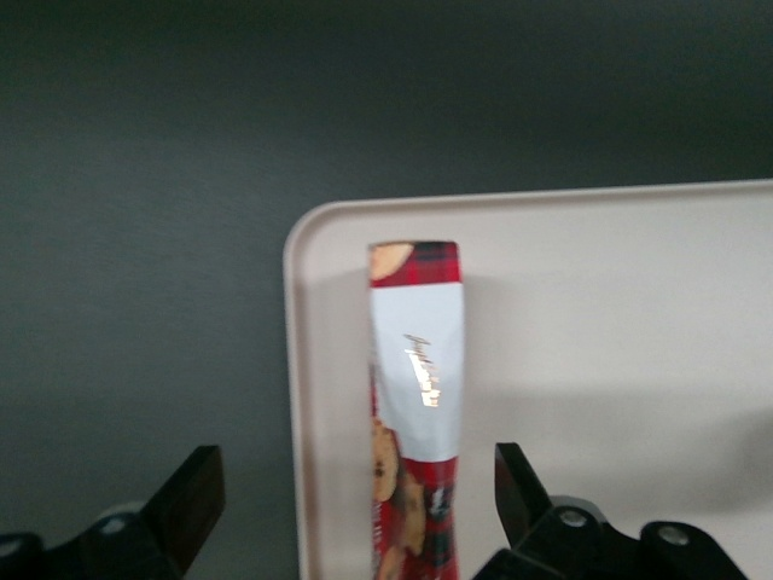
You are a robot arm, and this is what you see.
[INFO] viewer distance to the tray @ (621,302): 28.3cm
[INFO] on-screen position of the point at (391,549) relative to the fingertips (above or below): below
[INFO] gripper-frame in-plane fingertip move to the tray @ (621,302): 15.3cm to the right / 2.8cm up
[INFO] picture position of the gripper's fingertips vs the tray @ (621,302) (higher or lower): lower
